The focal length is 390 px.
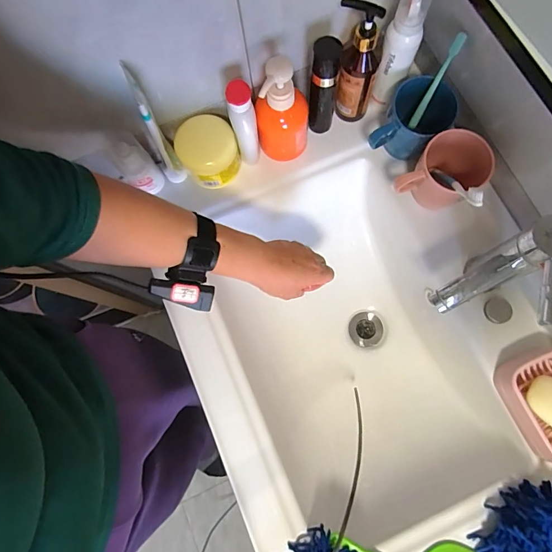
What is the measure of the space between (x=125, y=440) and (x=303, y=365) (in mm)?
328

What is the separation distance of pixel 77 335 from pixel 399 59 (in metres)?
0.495

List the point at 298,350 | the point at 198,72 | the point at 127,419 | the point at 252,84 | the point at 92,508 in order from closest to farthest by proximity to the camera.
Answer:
the point at 92,508, the point at 127,419, the point at 198,72, the point at 252,84, the point at 298,350

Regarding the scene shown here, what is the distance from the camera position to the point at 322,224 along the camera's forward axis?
654mm

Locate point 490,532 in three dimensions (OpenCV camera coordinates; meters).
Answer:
(0.250, 0.298, 0.459)

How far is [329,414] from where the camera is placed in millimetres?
620

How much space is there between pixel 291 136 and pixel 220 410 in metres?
0.383

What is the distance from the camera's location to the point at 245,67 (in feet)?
1.579

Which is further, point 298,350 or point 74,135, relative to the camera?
point 298,350

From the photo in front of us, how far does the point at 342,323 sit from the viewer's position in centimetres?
66.5

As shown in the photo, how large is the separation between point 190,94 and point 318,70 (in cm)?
16.3

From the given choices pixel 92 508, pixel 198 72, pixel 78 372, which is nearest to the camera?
pixel 92 508

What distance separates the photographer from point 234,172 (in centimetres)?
55.6

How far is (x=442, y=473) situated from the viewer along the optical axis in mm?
528

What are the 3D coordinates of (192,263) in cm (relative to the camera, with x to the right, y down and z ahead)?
(-8.8, -1.4, 41.2)

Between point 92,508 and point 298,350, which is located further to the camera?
point 298,350

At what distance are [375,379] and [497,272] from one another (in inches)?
11.35

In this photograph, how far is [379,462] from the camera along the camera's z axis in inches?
22.31

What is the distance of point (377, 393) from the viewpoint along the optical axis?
63.3cm

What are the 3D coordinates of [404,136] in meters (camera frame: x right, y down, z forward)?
(0.177, -0.192, 0.521)

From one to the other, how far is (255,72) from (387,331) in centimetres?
44.9

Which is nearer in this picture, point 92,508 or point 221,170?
point 92,508

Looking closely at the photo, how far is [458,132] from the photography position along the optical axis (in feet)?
1.543
